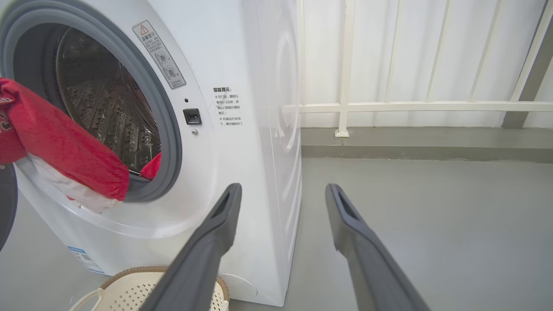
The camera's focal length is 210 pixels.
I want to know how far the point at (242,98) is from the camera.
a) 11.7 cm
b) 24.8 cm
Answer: b
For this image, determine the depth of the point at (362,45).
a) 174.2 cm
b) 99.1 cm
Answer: b
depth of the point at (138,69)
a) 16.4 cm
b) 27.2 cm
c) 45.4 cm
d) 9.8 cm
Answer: b
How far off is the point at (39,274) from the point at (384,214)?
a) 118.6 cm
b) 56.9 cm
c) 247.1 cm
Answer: a
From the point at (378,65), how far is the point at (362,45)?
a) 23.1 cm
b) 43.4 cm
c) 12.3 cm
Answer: c
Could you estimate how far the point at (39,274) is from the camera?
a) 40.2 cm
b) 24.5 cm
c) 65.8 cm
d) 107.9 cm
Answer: c
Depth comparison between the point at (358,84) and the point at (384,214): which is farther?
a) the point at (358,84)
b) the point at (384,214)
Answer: a
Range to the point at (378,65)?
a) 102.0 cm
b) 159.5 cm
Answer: a
